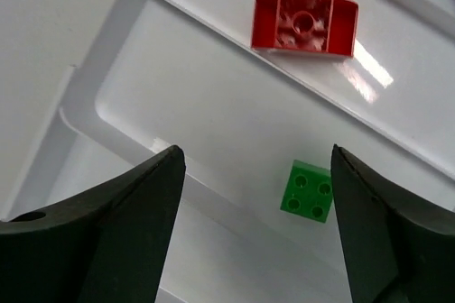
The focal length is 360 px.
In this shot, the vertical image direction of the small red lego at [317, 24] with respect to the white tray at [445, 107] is up.
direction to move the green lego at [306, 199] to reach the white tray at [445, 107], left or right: right
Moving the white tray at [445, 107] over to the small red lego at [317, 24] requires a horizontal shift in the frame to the left.
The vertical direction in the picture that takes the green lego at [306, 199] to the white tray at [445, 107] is up.
